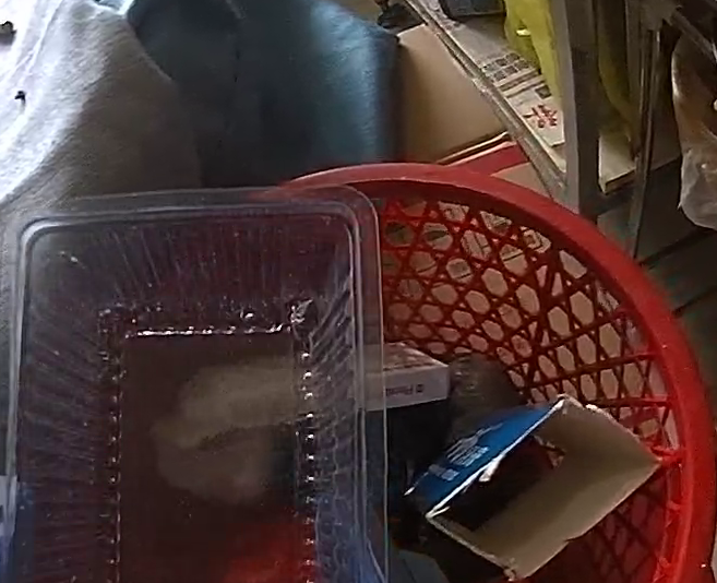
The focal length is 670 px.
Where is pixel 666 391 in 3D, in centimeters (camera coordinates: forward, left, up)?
(19.6, -10.0, -2.9)

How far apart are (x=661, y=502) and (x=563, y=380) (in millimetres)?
85

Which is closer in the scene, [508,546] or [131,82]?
[508,546]

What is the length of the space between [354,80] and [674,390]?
0.31 m

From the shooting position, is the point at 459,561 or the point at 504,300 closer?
the point at 459,561

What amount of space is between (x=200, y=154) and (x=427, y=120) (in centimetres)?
21.1

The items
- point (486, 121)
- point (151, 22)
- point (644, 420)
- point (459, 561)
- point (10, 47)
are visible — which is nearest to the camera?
point (644, 420)

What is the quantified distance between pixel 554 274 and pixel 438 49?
281mm

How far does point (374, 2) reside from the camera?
1.19 metres

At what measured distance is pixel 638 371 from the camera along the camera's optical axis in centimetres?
21.4

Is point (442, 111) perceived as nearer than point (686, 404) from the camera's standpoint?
No

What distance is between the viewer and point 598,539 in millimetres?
238

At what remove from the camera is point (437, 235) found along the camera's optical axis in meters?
0.27

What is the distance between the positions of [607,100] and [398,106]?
0.27 m

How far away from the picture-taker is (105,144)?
226mm

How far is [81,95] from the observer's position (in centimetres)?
23.2

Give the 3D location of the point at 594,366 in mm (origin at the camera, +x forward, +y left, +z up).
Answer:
(243, -91, -27)

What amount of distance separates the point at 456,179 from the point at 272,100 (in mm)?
179

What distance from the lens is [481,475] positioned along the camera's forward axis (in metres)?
0.19

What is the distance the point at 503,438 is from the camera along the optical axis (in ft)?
0.69

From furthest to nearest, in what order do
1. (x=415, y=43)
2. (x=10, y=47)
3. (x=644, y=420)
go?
1. (x=415, y=43)
2. (x=10, y=47)
3. (x=644, y=420)

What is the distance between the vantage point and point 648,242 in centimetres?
69.3

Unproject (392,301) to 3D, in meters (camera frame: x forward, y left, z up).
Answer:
(0.305, -0.016, -0.005)
